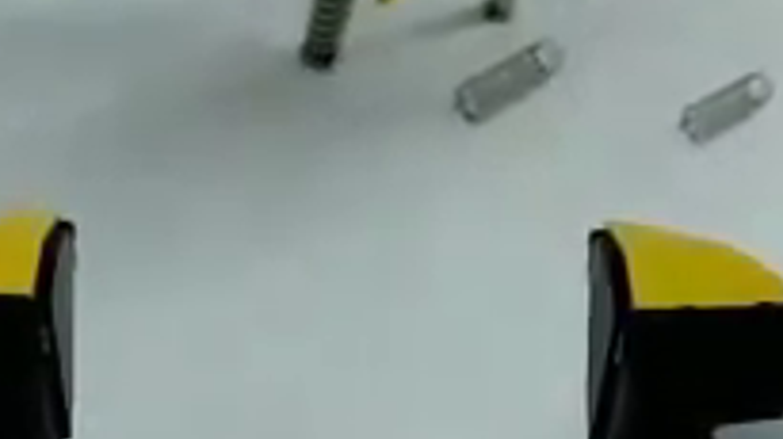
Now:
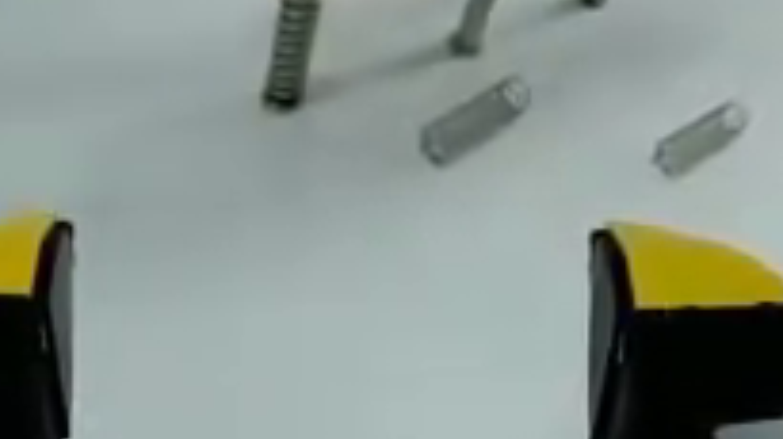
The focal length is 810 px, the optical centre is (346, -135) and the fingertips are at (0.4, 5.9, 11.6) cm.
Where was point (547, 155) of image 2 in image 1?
[572, 123]
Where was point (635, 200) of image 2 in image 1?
[645, 187]
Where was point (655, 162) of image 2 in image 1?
[680, 128]
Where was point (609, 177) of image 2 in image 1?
[635, 143]
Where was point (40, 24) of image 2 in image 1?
out of view
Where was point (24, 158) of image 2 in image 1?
[45, 120]
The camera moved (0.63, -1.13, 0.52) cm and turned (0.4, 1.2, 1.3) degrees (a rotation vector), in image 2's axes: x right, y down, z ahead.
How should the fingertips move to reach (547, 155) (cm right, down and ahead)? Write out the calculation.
Match in image 1: (572, 123)
Lens distortion: too large to triangulate
Depth ≈ 30.1 cm
Right of the camera ≈ 8.0 cm
Down from the camera ≈ 11.6 cm
From the fingertips = (right, down, depth) - fingertips = (8.0, 11.6, 30.1) - (0.4, 5.9, 11.6) = (7.6, 5.7, 18.5) cm
Between the fingers? no
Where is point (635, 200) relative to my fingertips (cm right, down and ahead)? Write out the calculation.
Match in image 1: (645, 187)
Lens distortion: too large to triangulate
Depth ≈ 28.5 cm
Right of the camera ≈ 11.4 cm
Down from the camera ≈ 13.2 cm
From the fingertips = (right, down, depth) - fingertips = (11.4, 13.2, 28.5) - (0.4, 5.9, 11.6) = (11.0, 7.3, 16.9) cm
Between the fingers? no
